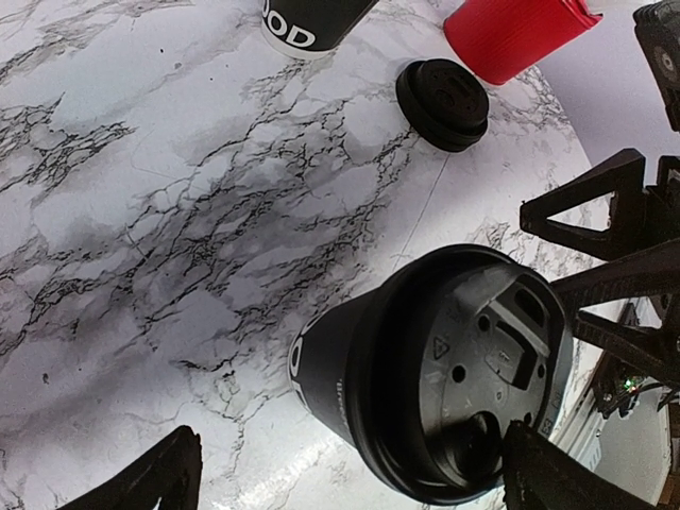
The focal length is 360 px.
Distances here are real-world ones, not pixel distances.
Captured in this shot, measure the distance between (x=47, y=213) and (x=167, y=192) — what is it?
2.78 inches

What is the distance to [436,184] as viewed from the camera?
27.1 centimetres

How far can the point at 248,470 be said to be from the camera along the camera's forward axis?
16.7cm

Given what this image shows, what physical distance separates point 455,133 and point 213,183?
0.617 ft

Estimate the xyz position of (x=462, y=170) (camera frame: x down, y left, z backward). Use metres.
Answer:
(-0.079, -0.100, -0.291)

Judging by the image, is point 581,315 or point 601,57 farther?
point 601,57

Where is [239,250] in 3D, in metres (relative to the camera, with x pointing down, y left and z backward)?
(-0.007, 0.059, -0.191)

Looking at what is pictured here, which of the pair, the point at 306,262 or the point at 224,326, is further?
the point at 306,262

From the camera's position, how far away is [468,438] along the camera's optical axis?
0.282ft

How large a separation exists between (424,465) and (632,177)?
0.173 metres

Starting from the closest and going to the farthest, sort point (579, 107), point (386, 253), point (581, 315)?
point (581, 315), point (386, 253), point (579, 107)

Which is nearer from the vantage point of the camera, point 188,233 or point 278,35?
point 188,233

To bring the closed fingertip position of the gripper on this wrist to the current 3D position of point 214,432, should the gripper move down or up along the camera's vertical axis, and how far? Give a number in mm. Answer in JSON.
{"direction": "down", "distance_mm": 36}

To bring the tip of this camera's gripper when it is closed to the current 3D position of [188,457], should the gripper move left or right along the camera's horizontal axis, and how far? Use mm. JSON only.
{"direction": "left", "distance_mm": 46}

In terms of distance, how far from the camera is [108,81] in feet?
0.555

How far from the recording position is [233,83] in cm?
20.8

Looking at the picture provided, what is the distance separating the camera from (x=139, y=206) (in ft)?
0.556

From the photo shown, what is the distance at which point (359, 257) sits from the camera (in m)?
0.225

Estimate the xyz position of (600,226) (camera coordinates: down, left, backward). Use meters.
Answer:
(-0.051, -0.365, -0.425)

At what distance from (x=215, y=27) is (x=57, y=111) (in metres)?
0.125

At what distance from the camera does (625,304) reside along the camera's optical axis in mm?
432

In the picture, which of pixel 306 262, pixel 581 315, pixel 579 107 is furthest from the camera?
pixel 579 107

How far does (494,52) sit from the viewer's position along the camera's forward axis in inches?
12.32

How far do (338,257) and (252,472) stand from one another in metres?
0.135

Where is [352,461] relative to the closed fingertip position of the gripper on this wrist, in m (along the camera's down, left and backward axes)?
(0.067, -0.002, -0.102)

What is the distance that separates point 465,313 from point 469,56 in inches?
13.88

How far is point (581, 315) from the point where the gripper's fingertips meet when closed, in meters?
0.097
